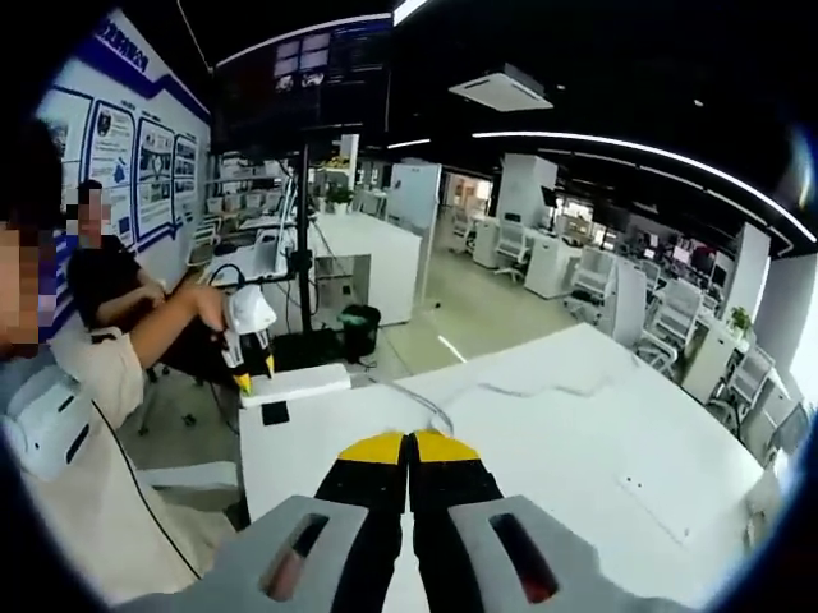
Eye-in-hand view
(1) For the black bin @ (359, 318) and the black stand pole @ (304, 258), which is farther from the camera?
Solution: Looks like the black bin.
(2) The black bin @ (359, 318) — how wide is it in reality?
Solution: That'd be about 23 centimetres.
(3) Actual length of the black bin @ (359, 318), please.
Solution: 36 centimetres.
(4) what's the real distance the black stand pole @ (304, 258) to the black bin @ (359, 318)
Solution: Just about 90 centimetres.
